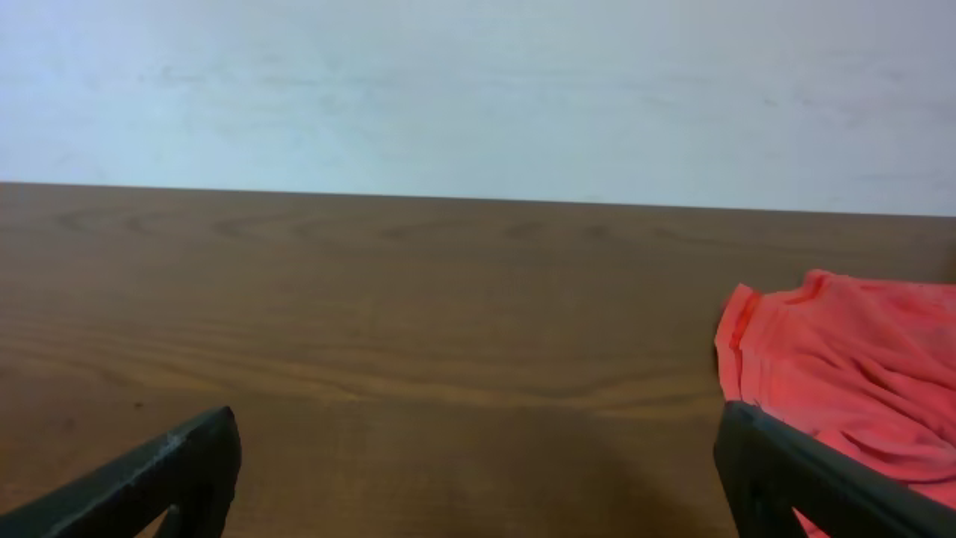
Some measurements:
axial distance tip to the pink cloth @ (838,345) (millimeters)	227
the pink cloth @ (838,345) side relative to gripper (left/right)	right
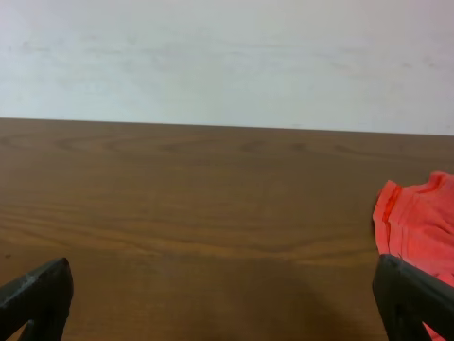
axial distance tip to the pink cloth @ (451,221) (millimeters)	226
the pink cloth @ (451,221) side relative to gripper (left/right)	right
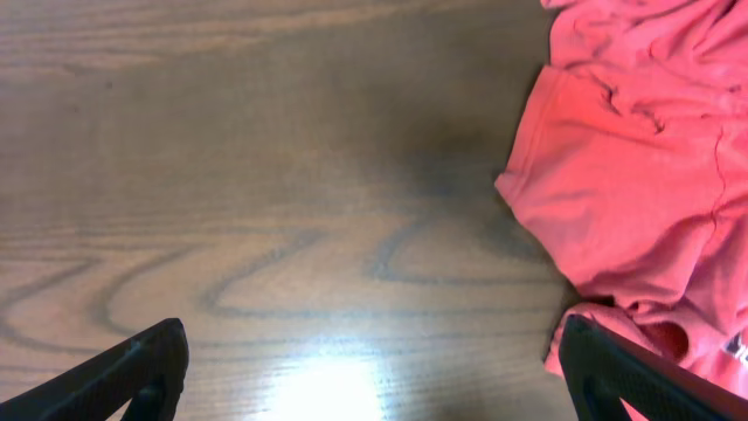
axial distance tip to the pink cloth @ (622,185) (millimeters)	178
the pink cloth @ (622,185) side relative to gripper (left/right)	right
